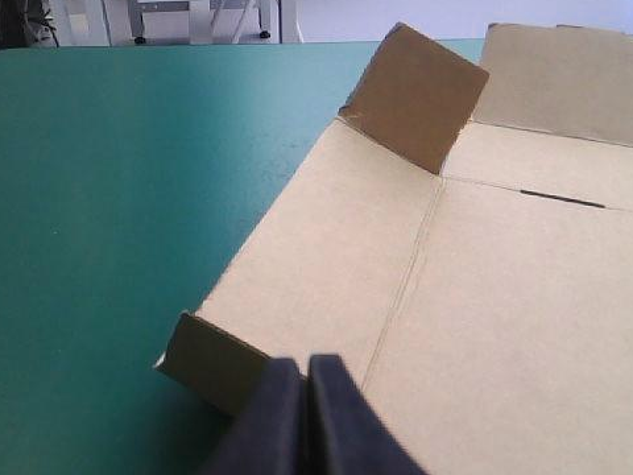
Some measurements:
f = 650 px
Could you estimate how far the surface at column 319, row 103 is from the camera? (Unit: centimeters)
62 cm.
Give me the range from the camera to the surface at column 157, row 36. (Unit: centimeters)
277 cm.
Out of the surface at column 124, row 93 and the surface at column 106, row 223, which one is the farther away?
The surface at column 124, row 93.
